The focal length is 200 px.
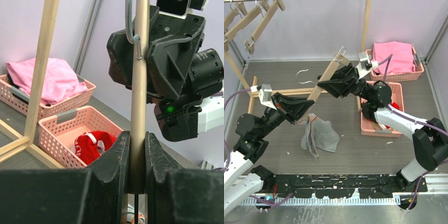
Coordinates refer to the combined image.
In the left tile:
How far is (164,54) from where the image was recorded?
0.17 m

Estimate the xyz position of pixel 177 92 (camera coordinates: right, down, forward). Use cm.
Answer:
(6.9, -2.0, 20.4)

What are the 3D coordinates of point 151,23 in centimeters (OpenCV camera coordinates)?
(4.7, -10.3, 23.2)

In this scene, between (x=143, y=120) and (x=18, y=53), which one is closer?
(x=143, y=120)

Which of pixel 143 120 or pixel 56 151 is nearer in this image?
pixel 143 120

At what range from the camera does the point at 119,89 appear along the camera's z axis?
3.110 ft

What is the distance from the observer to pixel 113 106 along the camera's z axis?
0.99m

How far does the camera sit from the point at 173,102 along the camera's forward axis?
324 mm

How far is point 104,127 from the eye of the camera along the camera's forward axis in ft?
2.32

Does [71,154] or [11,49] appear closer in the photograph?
[71,154]

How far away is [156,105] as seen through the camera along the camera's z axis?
340 millimetres

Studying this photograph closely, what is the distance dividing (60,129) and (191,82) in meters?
0.47

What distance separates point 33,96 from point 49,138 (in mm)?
124

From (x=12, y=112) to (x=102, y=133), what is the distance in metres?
0.32

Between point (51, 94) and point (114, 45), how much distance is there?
1.928 ft

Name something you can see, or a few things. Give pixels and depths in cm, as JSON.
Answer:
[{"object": "bar", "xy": [140, 93], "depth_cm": 13.9}, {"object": "red underwear", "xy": [92, 145], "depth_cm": 54.1}, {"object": "pink basket", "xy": [67, 135], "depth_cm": 68.2}]

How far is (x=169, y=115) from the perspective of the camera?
319mm

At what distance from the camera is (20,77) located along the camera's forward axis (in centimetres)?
69.4
